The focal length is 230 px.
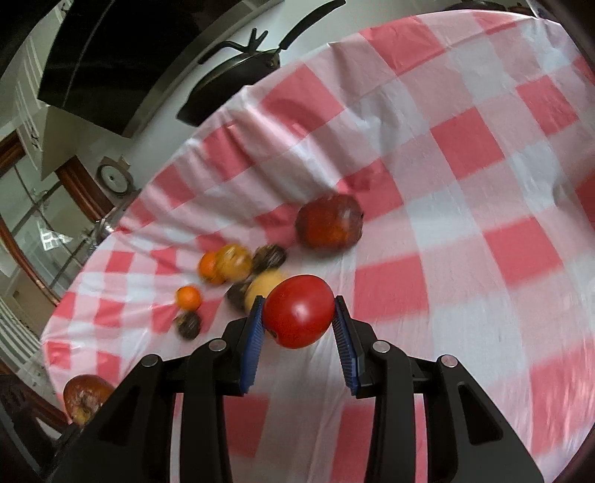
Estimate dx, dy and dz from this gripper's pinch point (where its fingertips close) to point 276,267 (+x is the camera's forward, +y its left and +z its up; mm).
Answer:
(121, 25, 14)

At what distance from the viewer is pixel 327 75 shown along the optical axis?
15.2cm

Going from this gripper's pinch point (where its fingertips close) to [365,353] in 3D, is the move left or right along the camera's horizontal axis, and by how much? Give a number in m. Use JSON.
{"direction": "right", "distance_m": 0.024}

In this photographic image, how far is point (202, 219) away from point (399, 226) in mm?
246

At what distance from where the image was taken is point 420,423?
8.1 centimetres

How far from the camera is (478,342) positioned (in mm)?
92

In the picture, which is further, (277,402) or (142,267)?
(142,267)

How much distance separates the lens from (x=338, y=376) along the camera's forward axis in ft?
0.429

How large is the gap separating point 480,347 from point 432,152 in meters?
0.168

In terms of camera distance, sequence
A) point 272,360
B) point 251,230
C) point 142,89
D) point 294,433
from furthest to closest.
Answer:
1. point 142,89
2. point 251,230
3. point 272,360
4. point 294,433

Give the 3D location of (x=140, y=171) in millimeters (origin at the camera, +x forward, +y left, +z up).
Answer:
(957, 837, 399)

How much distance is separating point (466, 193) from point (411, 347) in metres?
0.139

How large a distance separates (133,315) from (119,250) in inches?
5.50

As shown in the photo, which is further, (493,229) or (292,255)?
(292,255)

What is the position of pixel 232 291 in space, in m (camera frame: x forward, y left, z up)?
(0.223, 0.067, -0.045)

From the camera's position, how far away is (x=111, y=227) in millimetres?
809

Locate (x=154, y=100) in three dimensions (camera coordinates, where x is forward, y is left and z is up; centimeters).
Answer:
(64.8, 58.5, 59.6)

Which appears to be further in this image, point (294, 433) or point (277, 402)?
point (277, 402)

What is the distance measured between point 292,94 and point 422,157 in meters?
0.131

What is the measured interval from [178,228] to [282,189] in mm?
186

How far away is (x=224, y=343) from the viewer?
0.077 meters

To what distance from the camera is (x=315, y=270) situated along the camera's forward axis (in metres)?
0.220

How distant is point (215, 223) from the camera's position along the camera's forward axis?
294 mm

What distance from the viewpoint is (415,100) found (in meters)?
0.148

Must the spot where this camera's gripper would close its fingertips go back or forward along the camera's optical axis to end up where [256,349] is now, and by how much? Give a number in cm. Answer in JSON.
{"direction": "back", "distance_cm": 4.1}

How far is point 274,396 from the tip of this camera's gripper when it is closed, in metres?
0.076

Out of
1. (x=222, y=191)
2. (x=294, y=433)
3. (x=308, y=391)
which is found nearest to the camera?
(x=294, y=433)
